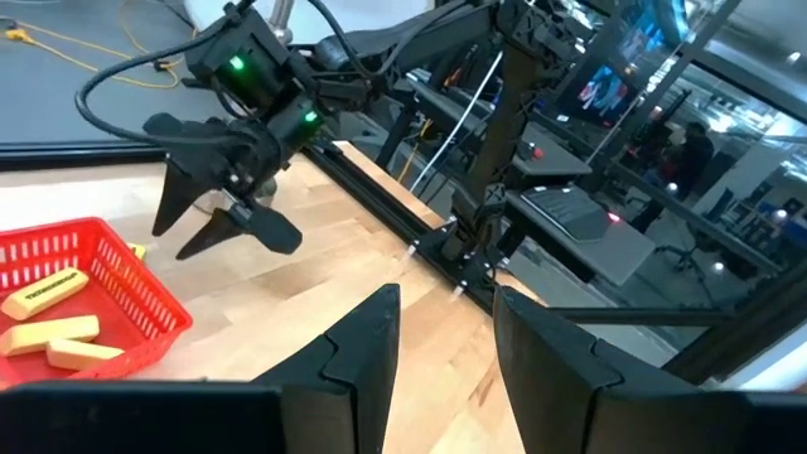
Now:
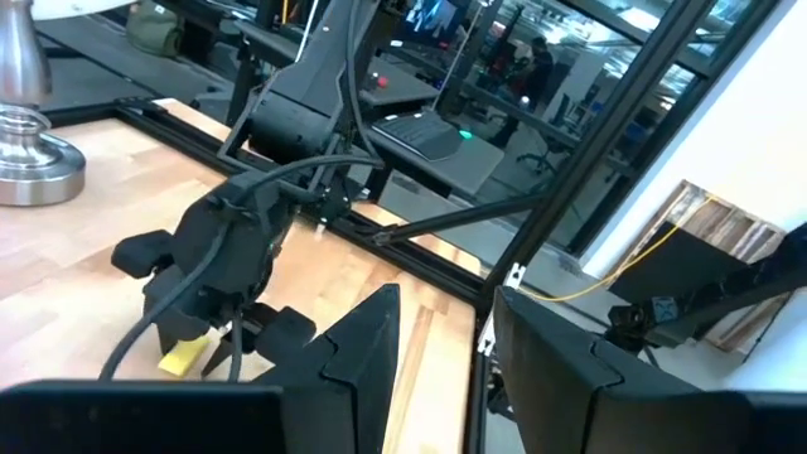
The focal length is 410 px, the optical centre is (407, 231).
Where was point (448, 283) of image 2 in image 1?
hidden
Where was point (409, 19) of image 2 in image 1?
[580, 97]
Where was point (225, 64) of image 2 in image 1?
[382, 113]
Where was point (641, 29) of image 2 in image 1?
out of view
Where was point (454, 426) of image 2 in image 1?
out of view
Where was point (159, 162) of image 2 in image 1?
[328, 197]
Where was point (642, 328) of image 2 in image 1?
out of view
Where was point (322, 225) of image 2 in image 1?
[460, 287]
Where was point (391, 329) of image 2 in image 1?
on the gripper
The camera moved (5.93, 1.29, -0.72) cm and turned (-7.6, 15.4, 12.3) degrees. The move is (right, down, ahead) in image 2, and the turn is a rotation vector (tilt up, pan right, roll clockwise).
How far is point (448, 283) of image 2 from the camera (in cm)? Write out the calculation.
Same point in image 1: hidden, so can't triangulate
Depth by eye ≈ 72.4 cm
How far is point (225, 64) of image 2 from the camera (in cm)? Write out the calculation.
Same point in image 1: (382, 113)
Lens distortion: small
Without the rotation = (382, 113) rotated by (7.6, -15.4, -12.3) degrees = (229, 63)
Parallax in x = 229 - 225 = 4 px, too small to triangulate
Depth by eye ≈ 363.4 cm
